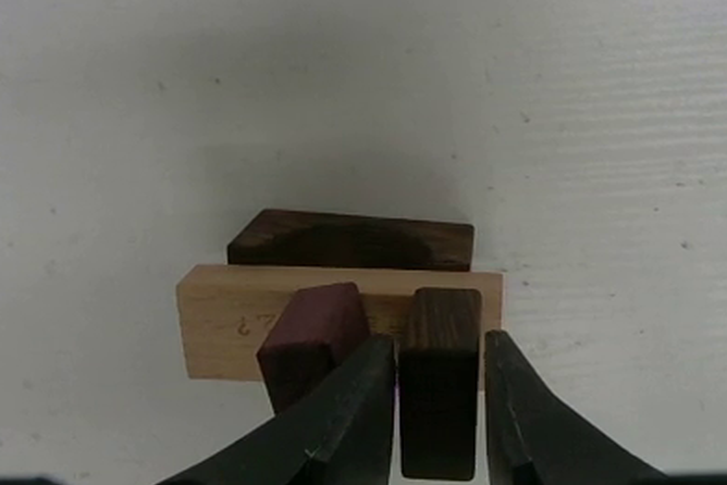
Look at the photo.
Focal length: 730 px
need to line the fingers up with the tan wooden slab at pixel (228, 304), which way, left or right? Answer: My answer: left.
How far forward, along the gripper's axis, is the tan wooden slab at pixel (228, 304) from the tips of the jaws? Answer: Approximately 18 millimetres.
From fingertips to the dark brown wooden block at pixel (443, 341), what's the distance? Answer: Estimated at 12 millimetres.
